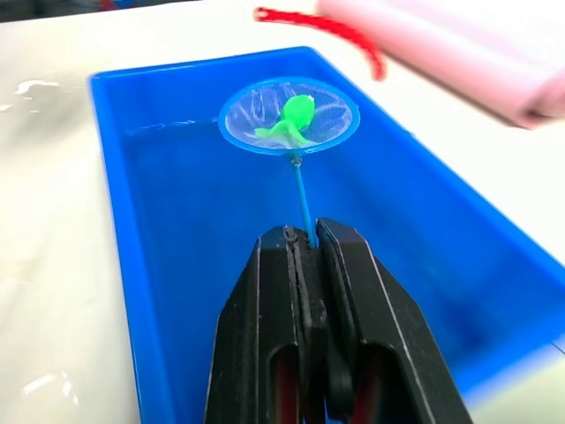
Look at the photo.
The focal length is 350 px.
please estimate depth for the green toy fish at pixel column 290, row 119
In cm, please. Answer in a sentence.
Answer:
The estimated depth of the green toy fish at pixel column 290, row 119 from the camera is 17.9 centimetres.
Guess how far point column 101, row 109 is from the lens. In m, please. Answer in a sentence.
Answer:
Point column 101, row 109 appears at a camera distance of 0.235 metres.
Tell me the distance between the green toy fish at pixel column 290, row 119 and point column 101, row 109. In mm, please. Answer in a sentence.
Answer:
The straight-line distance between the green toy fish at pixel column 290, row 119 and point column 101, row 109 is 142 millimetres.
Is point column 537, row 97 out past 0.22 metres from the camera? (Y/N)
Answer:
Y
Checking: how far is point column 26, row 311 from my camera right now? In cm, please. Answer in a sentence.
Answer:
The z-distance from the camera to point column 26, row 311 is 20.9 centimetres.
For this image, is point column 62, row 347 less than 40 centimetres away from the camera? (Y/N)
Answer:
Y
